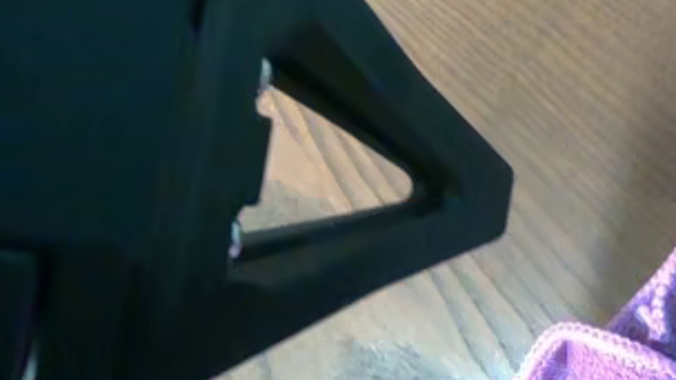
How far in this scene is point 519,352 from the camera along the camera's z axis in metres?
0.219

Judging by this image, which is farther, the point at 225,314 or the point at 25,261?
the point at 225,314

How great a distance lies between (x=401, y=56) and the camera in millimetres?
111

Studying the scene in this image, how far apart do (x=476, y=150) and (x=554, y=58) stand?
136 millimetres

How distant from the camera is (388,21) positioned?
1.003 feet

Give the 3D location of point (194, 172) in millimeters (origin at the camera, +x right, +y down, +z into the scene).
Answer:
(-15, -2, 81)

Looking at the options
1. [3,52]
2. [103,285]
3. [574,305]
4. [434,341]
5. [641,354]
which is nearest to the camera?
[3,52]

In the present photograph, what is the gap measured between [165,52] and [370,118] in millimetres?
54

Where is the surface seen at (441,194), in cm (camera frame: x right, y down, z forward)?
(1.9, 0.1, 13.0)

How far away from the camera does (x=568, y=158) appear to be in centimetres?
23.3

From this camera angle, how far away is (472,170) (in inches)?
5.11

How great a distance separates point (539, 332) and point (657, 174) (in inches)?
2.39

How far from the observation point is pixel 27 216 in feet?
0.191

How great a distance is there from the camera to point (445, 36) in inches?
11.17

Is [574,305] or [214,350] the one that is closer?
[214,350]

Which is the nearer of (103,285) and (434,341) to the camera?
(103,285)

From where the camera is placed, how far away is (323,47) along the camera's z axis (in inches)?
3.97

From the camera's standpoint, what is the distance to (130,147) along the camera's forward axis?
64mm

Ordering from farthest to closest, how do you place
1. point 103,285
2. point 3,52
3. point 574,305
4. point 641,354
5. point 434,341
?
point 434,341 > point 574,305 > point 641,354 > point 103,285 > point 3,52

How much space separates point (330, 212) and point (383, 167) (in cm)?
2.8

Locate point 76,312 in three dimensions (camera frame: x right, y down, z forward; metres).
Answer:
(-0.026, 0.012, 0.075)

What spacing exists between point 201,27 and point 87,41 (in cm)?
1.8
